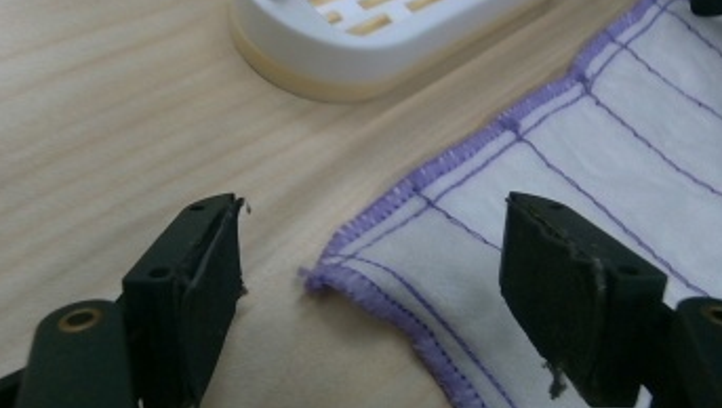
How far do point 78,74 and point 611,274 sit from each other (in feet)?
0.46

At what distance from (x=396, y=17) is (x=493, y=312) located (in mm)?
101

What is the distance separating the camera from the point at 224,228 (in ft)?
0.28

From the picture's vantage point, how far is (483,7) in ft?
0.52

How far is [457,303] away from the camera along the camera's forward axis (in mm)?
126

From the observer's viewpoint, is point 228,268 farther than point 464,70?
No

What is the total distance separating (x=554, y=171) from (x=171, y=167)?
0.405 feet

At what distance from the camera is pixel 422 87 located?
16.2cm

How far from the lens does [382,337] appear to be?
4.60 inches

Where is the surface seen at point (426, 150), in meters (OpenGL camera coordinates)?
(0.021, 0.018, -0.149)

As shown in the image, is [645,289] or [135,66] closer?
[645,289]

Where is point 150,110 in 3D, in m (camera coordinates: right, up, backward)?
(-0.061, 0.027, -0.129)

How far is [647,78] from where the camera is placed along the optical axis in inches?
7.83

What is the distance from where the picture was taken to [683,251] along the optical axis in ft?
0.52

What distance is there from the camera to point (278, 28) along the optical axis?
0.13 meters

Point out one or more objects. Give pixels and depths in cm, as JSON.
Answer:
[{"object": "cloth", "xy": [628, 171], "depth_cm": 16.9}]

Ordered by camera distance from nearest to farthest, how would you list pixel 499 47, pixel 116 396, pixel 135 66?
1. pixel 116 396
2. pixel 135 66
3. pixel 499 47

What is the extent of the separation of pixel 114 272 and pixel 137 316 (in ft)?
0.16
